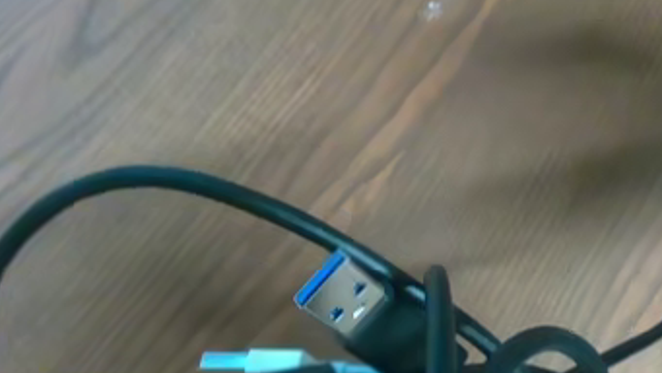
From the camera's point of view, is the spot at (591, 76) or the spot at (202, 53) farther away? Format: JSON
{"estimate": "spot at (202, 53)"}
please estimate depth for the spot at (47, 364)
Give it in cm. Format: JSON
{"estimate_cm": 39.3}
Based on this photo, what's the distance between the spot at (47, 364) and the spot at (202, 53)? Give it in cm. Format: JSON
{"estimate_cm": 22.5}
